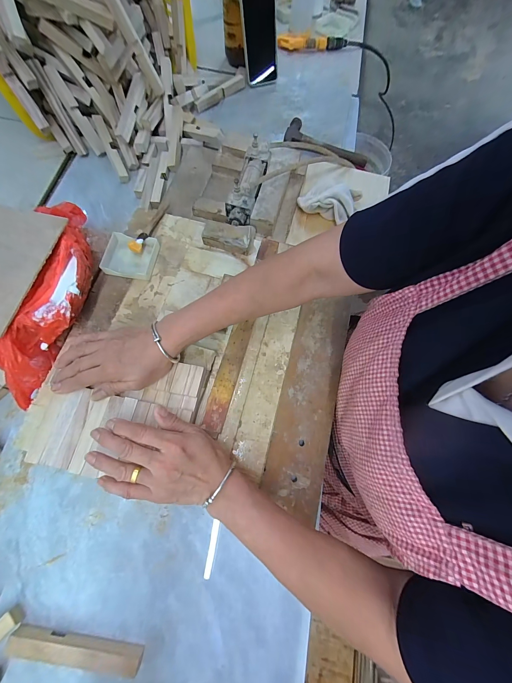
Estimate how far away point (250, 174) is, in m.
0.42
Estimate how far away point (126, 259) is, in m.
0.41
